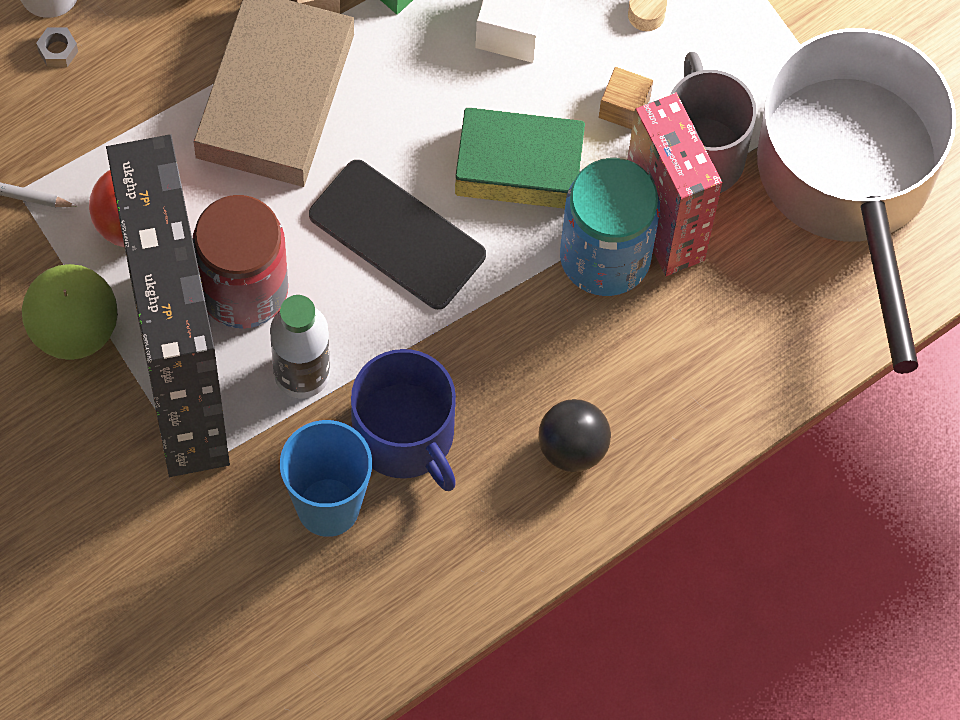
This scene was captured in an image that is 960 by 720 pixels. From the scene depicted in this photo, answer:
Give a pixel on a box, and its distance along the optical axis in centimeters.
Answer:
(169, 304), 270.5 centimeters

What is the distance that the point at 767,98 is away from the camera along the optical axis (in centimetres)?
299.0

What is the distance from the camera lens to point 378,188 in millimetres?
3044

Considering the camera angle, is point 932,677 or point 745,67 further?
point 932,677

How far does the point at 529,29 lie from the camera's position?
305.3cm

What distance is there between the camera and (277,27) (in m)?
3.07

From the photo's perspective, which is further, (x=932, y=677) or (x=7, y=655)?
(x=932, y=677)

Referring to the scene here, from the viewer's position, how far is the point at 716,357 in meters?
3.00

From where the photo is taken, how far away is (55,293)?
9.597ft

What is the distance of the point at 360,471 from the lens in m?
2.89

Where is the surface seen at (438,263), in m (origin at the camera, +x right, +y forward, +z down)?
(-0.037, 3.019, -0.087)

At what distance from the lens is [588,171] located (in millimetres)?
2920

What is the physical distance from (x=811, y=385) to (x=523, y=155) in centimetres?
33.0

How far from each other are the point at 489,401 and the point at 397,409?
8.2cm

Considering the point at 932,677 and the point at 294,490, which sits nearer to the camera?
the point at 294,490

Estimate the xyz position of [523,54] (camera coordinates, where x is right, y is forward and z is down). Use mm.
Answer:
(40, 3092, -281)

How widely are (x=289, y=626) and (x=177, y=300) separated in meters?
0.35

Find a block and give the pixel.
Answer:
(624, 96)

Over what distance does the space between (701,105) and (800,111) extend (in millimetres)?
98
